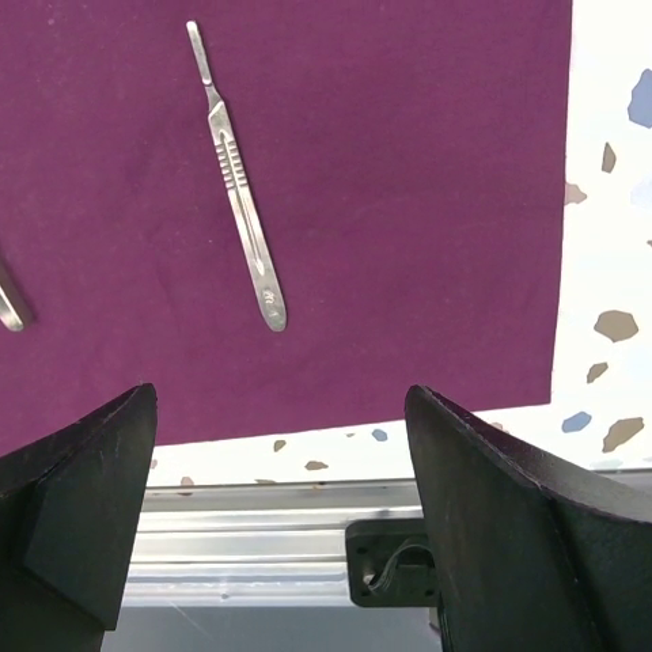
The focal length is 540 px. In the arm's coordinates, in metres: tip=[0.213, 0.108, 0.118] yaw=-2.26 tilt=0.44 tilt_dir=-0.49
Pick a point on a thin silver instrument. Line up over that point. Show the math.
Thin silver instrument: pixel (261, 265)
Going straight down, the gripper lands at: (304, 270)
Gap right in the image ≈ -0.020 m
Gap up in the image ≈ 0.003 m
Image right, in the arm's axes = (cos(yaw), sin(yaw)) = (cos(-2.26), sin(-2.26)) = (-0.636, -0.772)
Image up, in the arm's axes = (-sin(yaw), cos(yaw)) = (0.772, -0.636)
Move = gap right · image right + gap up · image up = -0.020 · (-0.636, -0.772) + 0.003 · (0.772, -0.636) = (0.015, 0.014) m
Target = tip + move = (0.213, 0.108) + (0.015, 0.014) = (0.228, 0.122) m
Length of the move = √(0.015² + 0.014²) = 0.021 m
Lined up before the move (within 0.02 m)? 0.021 ≥ 0.02, so no
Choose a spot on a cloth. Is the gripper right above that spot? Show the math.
Cloth: pixel (400, 122)
Going straight down, the gripper lands at: (304, 270)
Gap right in the image ≈ 0.038 m
Gap up in the image ≈ 0.066 m
Image right, in the arm's axes = (cos(yaw), sin(yaw)) = (cos(-2.26), sin(-2.26)) = (-0.636, -0.772)
Image up, in the arm's axes = (-sin(yaw), cos(yaw)) = (0.772, -0.636)
Move = gap right · image right + gap up · image up = 0.038 · (-0.636, -0.772) + 0.066 · (0.772, -0.636) = (0.027, -0.071) m
Target = tip + move = (0.213, 0.108) + (0.027, -0.071) = (0.240, 0.037) m
Length of the move = √(0.027² + (-0.071)²) = 0.076 m
Lined up (within 0.02 m)? 0.076 ≥ 0.02, so no
